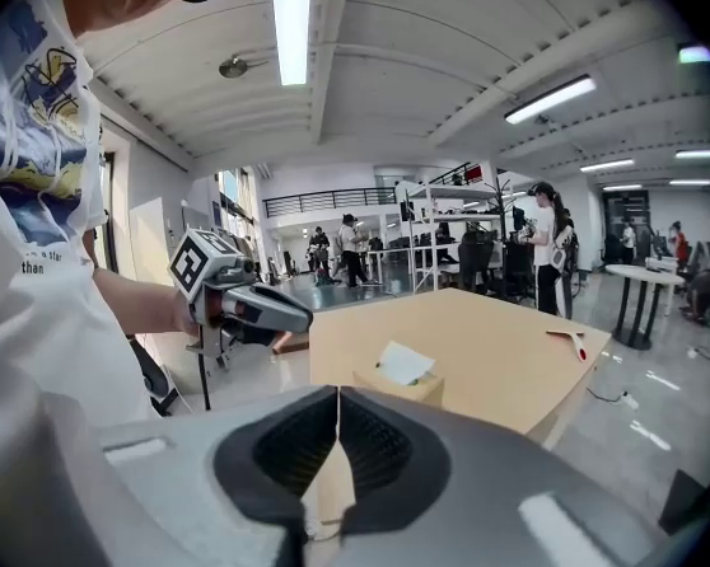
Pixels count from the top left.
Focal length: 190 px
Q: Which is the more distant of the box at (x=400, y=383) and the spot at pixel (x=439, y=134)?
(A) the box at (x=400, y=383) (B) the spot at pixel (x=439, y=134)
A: (B)
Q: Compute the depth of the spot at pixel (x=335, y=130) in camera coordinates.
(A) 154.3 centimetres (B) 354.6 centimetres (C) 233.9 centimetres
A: (C)
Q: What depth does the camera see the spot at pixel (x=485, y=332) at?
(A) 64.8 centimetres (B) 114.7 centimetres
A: (A)
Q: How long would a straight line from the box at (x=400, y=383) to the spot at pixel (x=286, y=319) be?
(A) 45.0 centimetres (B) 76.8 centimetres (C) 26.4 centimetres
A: (C)
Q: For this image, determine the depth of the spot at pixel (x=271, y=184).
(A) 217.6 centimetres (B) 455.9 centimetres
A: (B)
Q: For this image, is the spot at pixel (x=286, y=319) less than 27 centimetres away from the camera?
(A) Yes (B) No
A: (A)
